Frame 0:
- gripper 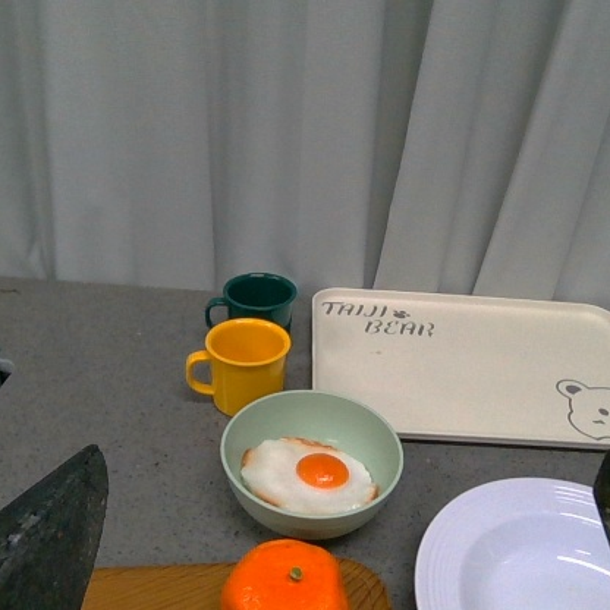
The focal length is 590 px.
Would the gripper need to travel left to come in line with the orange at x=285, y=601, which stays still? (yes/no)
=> yes
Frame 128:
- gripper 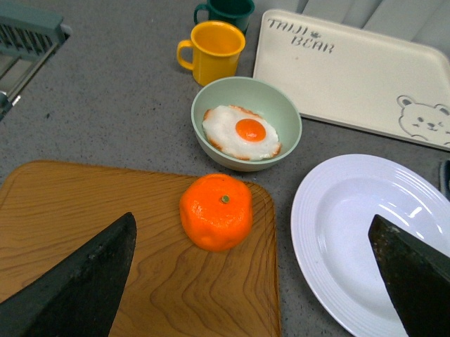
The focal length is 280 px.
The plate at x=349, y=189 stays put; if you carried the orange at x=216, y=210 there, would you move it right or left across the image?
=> right
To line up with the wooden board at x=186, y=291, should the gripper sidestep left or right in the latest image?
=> left
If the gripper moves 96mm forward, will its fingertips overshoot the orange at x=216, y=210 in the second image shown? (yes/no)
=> no
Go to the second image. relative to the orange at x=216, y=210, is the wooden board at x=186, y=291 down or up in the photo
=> down
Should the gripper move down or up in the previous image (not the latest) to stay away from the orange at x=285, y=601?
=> up
